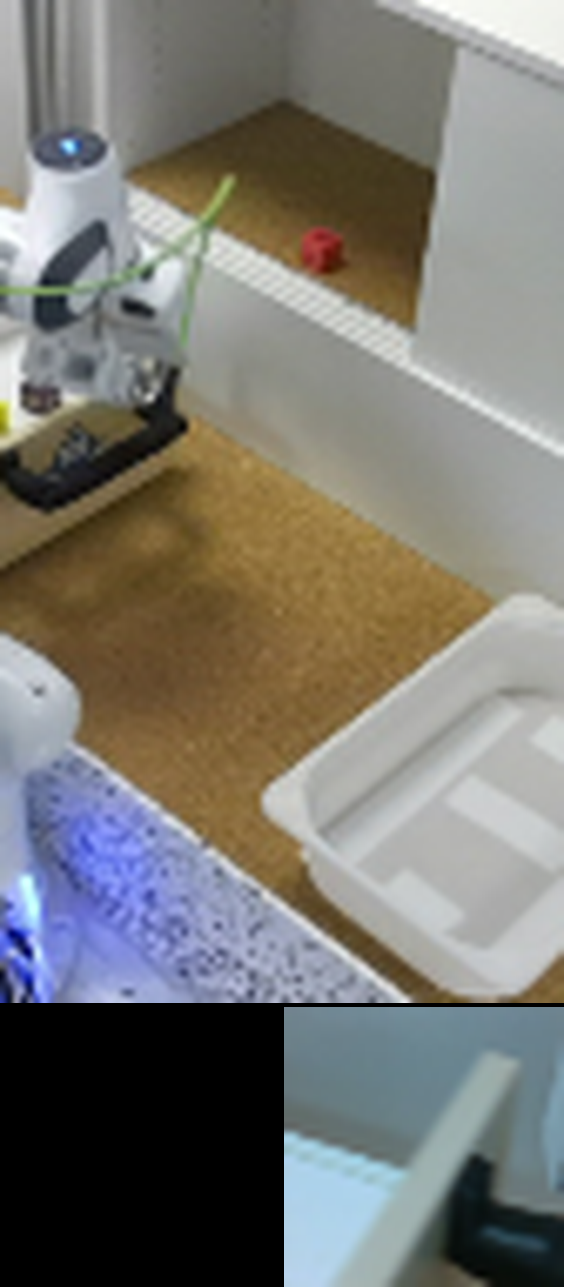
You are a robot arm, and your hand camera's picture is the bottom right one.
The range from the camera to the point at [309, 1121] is 51 cm.
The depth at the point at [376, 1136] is 50 cm.
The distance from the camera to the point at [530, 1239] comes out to 27 cm.
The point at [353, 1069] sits 47 cm from the camera.
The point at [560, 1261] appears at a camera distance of 27 cm.
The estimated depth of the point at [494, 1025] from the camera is 42 cm.
